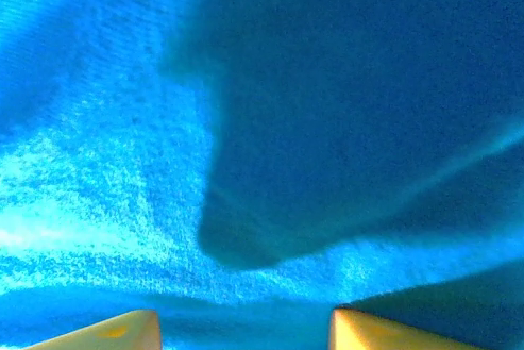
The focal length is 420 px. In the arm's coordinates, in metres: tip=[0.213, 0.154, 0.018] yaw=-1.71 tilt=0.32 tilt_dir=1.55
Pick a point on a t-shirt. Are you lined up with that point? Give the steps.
T-shirt: at (111, 184)
Spot straight below the gripper: (245, 329)
Gap right in the image ≈ -0.024 m
Gap up in the image ≈ 0.036 m
Image right, in the arm's axes = (cos(yaw), sin(yaw)) = (cos(-1.71), sin(-1.71)) = (-0.139, -0.990)
Image up, in the arm's axes = (-sin(yaw), cos(yaw)) = (0.990, -0.139)
Move = gap right × image right + gap up × image up = -0.024 × (-0.139, -0.990) + 0.036 × (0.990, -0.139) = (0.039, 0.019) m
Goal = tip + move = (0.213, 0.154) + (0.039, 0.019) = (0.252, 0.173) m
Distance to move = √(0.039² + 0.019²) = 0.043 m
Lined up (within 0.02 m)? 0.043 ≥ 0.02, so no
